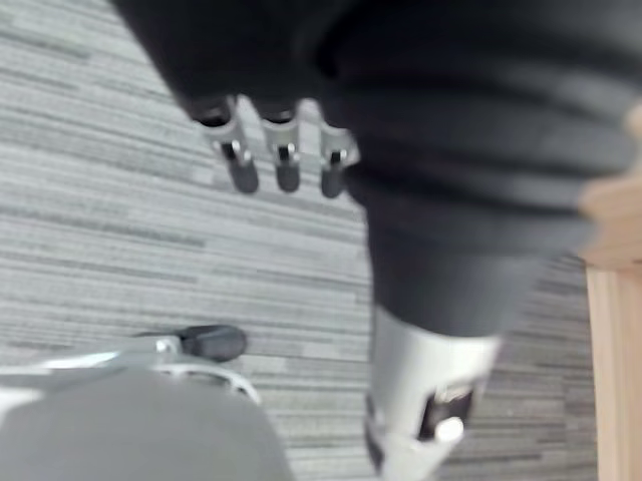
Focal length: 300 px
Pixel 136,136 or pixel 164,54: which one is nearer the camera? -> pixel 164,54
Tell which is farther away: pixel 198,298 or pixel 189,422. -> pixel 198,298
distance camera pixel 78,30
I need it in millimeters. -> 556 mm
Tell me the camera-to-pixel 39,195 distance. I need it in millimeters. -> 498 mm
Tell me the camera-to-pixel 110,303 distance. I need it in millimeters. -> 519 mm
